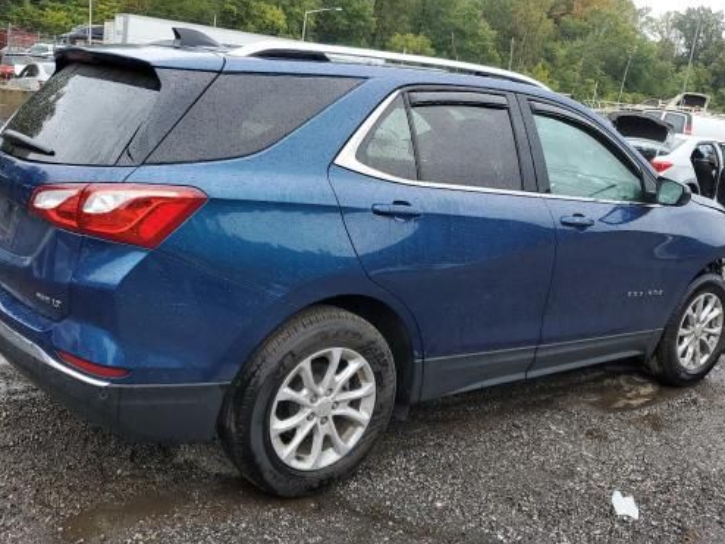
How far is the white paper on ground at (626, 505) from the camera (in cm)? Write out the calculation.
Edges: (619, 490), (619, 517)
True span ≈ 11.3 cm
Apparent span = 517 - 490 = 27 px
Focal length ≈ 800 px
Depth = focal length × true span / apparent span = 800 × 11.3 / 27 = 334.8 cm
